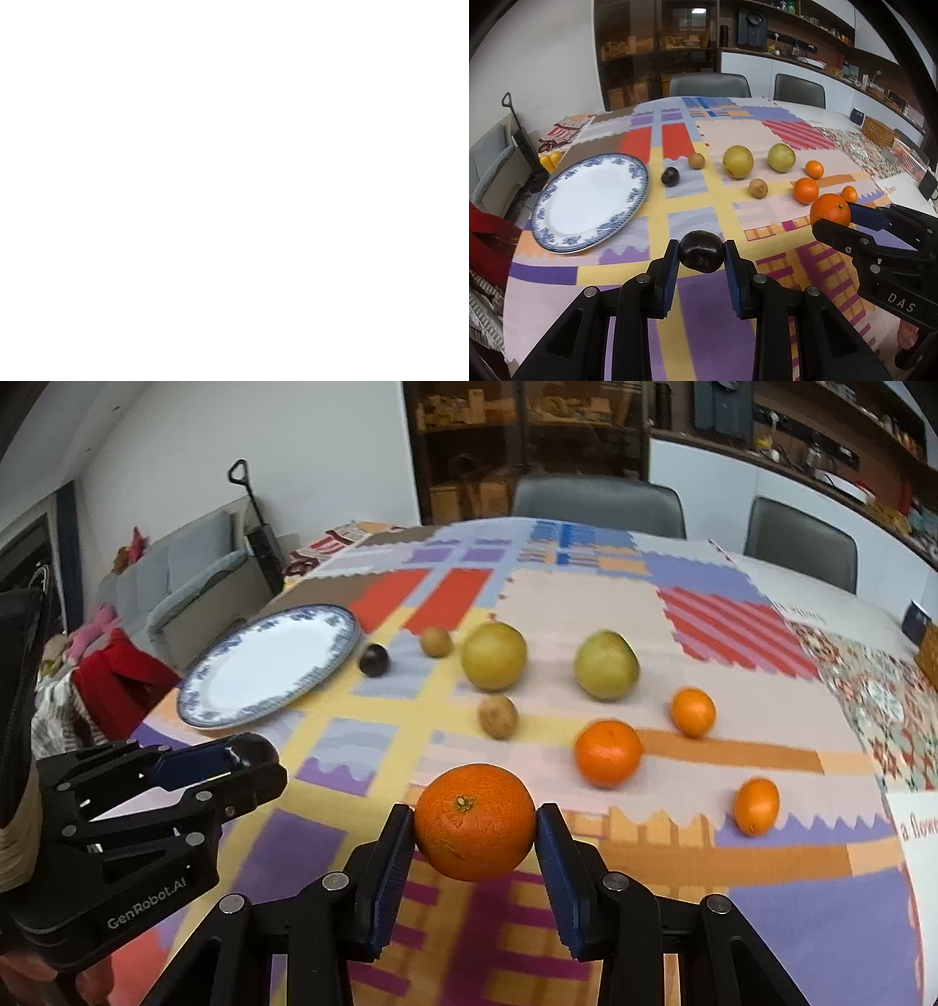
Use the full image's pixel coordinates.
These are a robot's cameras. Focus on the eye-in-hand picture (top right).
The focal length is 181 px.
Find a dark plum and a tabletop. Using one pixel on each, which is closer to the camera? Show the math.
Dark plum: pixel (701, 255), depth ≈ 10.7 cm
Tabletop: pixel (627, 272), depth ≈ 17.0 cm
Depths: 10.7 < 17.0
Closer: dark plum
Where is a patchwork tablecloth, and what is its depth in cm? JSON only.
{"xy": [703, 308], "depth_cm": 14.8}
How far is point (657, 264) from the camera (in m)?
0.091
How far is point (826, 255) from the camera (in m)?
0.180
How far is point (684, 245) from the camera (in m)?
0.110
